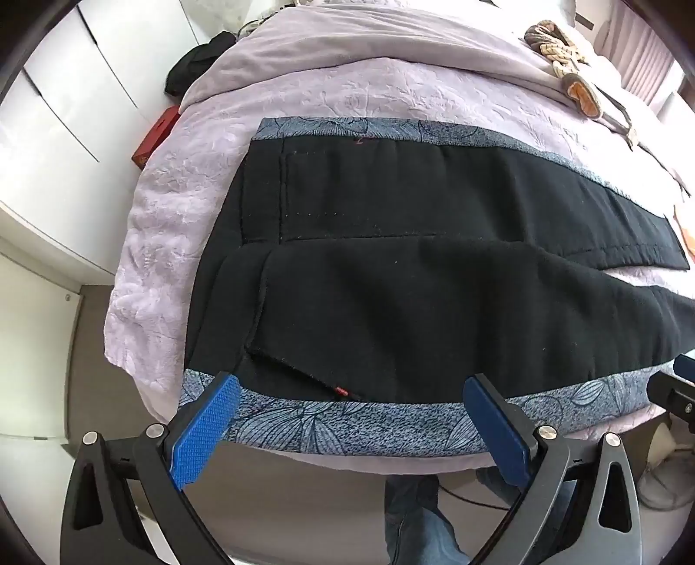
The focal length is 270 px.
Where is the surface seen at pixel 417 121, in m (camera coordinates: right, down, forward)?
(0.083, -0.212, 0.272)

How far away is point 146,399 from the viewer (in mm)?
240

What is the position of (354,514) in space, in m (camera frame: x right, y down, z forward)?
(0.017, 0.690, 0.645)

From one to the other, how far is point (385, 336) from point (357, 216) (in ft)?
0.376

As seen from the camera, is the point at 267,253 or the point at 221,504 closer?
the point at 267,253

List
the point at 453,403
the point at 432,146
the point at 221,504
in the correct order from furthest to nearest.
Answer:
1. the point at 221,504
2. the point at 432,146
3. the point at 453,403

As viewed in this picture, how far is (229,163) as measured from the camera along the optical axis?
0.906ft

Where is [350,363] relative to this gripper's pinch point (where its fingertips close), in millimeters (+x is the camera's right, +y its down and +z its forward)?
(1, 15, 64)

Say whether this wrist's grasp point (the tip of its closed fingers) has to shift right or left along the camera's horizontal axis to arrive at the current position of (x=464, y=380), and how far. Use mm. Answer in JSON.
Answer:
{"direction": "right", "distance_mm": 86}

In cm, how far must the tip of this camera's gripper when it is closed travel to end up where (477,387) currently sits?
6.3

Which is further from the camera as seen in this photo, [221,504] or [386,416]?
[221,504]

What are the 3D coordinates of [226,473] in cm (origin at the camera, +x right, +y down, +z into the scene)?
(-41.0, 59.3, 68.6)

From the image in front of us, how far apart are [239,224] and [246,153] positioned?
98mm

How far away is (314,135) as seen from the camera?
271mm

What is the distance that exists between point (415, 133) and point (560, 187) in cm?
19.4

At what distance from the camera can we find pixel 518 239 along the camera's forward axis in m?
0.223

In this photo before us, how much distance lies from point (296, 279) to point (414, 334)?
0.333 ft

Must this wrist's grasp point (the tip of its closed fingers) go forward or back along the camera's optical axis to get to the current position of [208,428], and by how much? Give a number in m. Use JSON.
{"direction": "back", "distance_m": 0.053}

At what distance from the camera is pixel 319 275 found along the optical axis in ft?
0.700

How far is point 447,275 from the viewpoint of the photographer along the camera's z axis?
7.85 inches

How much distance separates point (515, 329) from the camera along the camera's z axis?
18.4cm

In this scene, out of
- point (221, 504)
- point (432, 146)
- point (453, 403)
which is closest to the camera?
point (453, 403)

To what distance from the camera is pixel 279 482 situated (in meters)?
0.681

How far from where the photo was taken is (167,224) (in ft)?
0.850

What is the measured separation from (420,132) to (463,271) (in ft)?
0.614

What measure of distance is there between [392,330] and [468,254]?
0.282 feet
